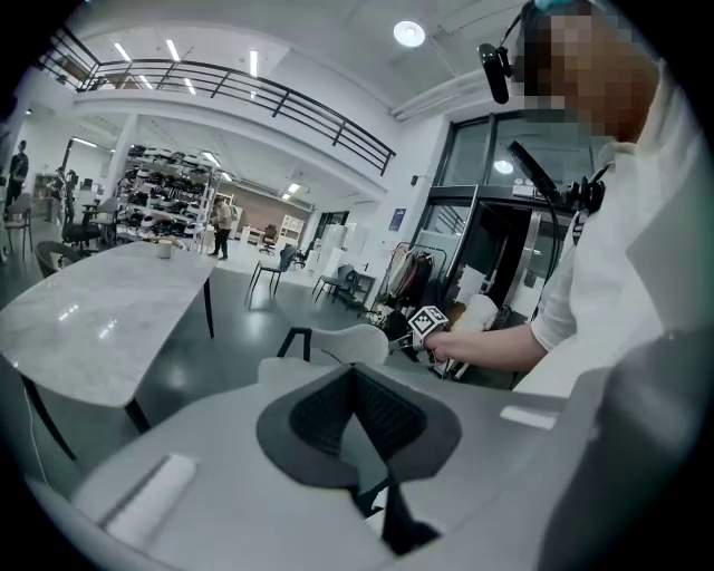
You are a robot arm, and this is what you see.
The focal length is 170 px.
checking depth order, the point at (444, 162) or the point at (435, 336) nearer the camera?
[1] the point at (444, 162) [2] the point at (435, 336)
[2]
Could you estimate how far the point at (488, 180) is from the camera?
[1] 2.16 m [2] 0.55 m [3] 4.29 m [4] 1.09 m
[1]
